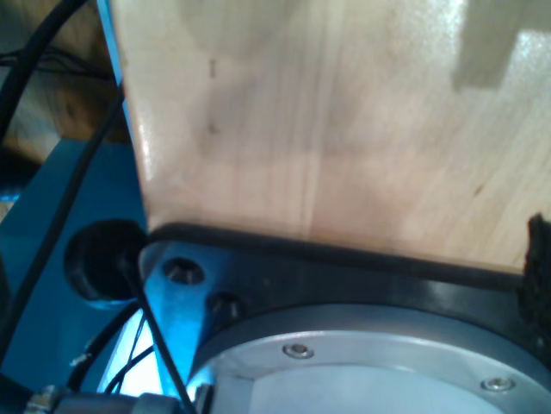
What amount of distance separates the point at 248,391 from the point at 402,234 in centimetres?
6.3

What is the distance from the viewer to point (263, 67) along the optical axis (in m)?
0.101

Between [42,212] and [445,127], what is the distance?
3.579 feet

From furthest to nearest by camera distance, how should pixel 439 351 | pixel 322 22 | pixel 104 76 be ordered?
pixel 104 76, pixel 439 351, pixel 322 22

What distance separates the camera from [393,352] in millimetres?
136

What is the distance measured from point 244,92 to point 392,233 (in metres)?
0.050

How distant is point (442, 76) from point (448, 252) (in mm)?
49

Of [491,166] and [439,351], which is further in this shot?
[439,351]

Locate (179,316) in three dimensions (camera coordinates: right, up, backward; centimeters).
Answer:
(-2.8, -3.1, -15.6)

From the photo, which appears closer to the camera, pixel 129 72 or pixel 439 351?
pixel 129 72

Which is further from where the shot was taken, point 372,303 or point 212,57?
point 372,303

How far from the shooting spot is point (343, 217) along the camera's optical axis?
0.414 feet

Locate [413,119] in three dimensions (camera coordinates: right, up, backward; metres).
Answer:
(0.028, 0.018, -0.104)

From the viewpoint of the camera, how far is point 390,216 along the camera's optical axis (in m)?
0.124

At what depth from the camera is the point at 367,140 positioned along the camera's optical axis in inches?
4.29

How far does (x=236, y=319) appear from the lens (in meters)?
0.146

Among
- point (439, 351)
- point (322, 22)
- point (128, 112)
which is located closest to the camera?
point (322, 22)

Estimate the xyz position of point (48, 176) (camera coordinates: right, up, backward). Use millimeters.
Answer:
(-482, 73, -1133)

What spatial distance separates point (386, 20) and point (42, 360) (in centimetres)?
92.4

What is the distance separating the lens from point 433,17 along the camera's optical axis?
0.293 ft

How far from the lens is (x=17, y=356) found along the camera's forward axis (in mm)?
881

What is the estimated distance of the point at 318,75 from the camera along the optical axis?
0.100m

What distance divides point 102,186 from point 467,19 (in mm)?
1098
